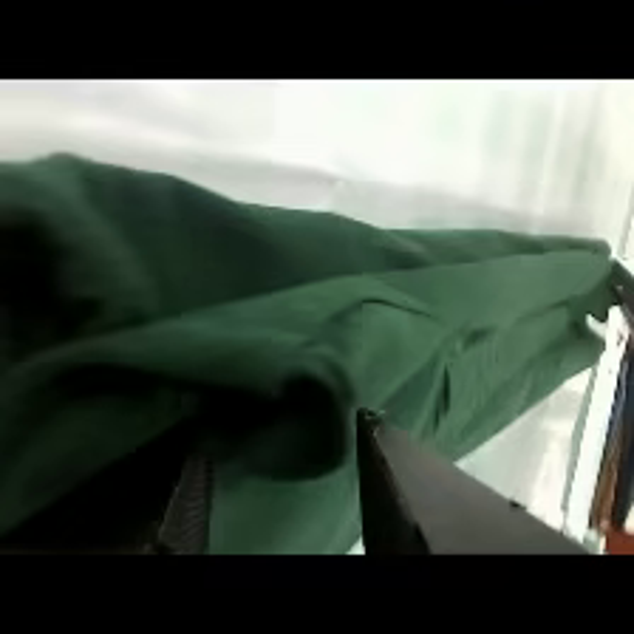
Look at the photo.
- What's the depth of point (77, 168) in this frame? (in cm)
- 16.3 centimeters, roughly.
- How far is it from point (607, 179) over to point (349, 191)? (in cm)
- approx 46.2 centimeters
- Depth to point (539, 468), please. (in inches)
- Depth: 29.2 inches.
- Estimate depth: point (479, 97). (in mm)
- Depth: 361 millimeters.
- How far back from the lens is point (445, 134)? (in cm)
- That's 33.8 centimeters.
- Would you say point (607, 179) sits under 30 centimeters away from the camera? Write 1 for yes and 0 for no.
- 0
